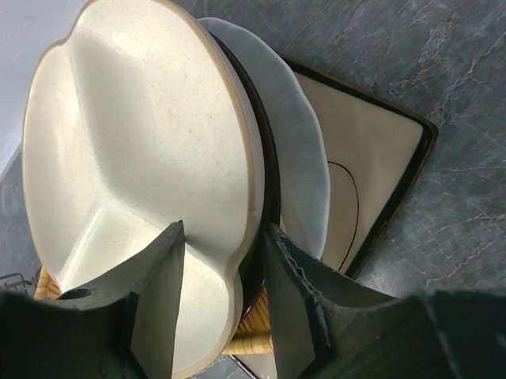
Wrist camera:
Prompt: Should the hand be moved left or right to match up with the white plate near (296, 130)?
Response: right

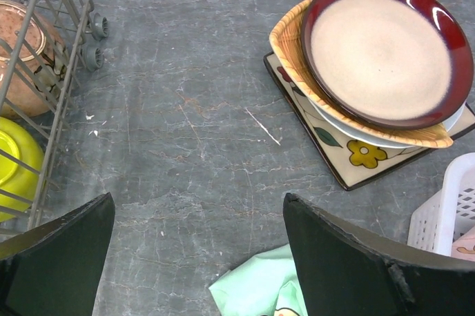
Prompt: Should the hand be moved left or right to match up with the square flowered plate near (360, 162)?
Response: right

